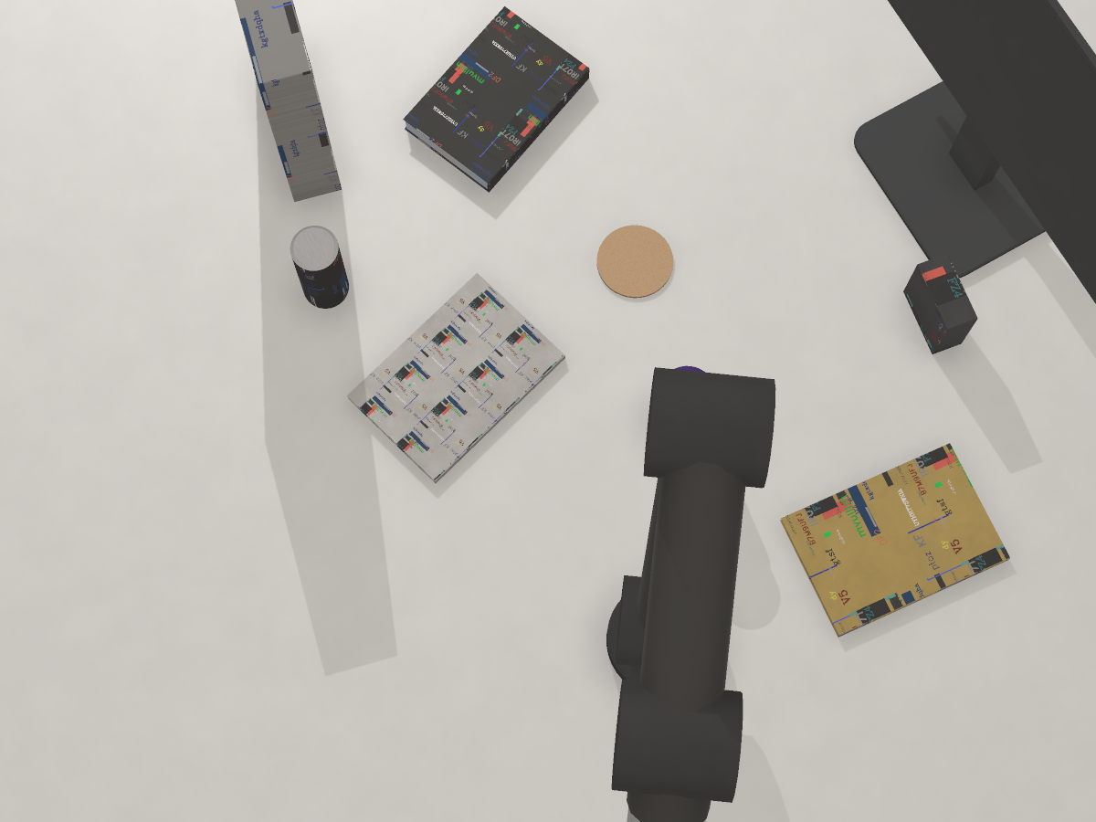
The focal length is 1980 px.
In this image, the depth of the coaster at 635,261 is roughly 2.30 m.
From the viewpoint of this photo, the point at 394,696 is 2.16 m away.
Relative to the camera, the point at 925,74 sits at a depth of 2.37 m.
